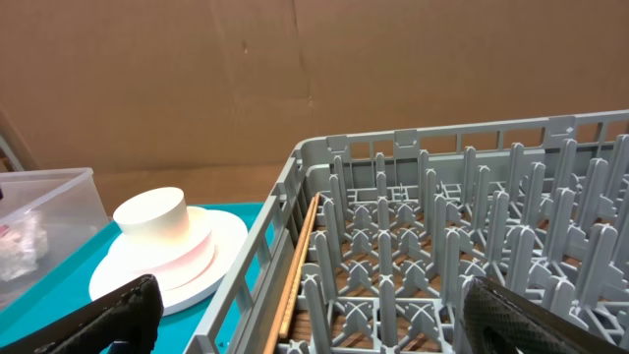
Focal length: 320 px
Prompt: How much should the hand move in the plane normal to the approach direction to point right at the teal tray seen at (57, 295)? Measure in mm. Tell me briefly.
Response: Go 312 mm to the left and 222 mm down.

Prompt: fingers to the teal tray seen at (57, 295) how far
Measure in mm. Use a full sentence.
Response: From the fingertips, the distance to the teal tray seen at (57, 295) comes to 440 mm.

